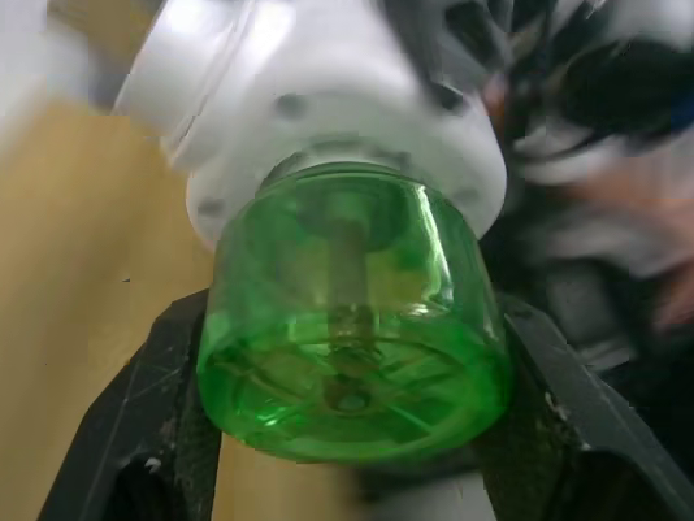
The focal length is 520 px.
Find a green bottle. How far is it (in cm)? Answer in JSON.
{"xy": [352, 339], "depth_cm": 6.0}
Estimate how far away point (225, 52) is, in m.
0.083
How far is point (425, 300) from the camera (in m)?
0.062
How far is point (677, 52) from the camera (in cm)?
23.6
